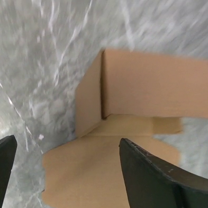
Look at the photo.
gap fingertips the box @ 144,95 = 72 mm.
